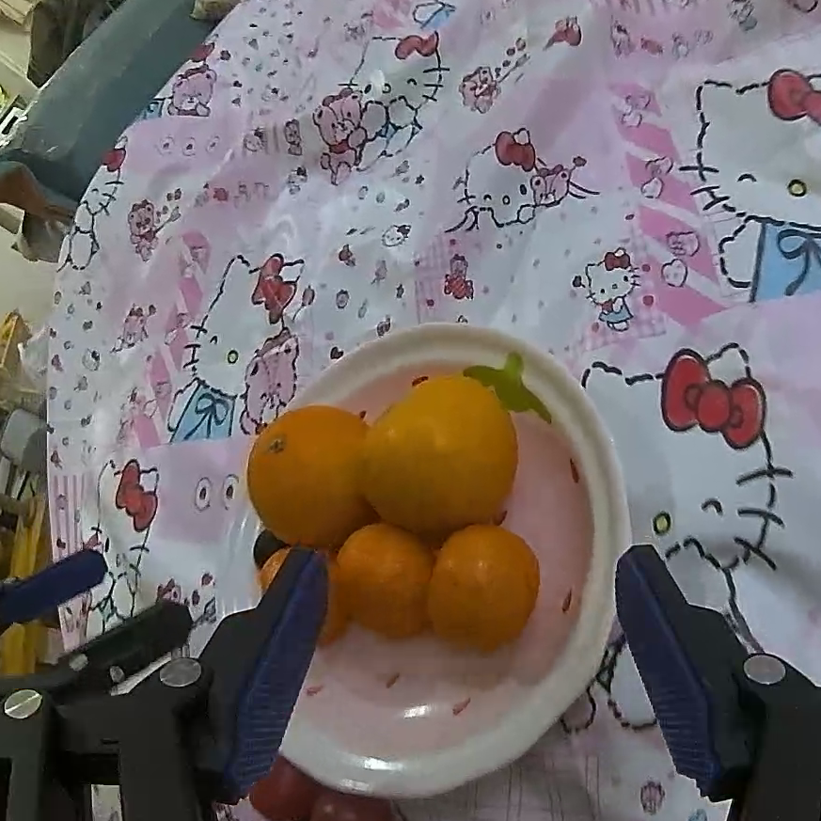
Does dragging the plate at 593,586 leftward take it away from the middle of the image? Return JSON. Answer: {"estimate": "no"}
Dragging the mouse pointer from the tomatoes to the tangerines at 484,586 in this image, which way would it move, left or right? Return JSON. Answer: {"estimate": "right"}
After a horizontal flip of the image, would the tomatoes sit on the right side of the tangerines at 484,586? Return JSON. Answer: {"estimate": "yes"}
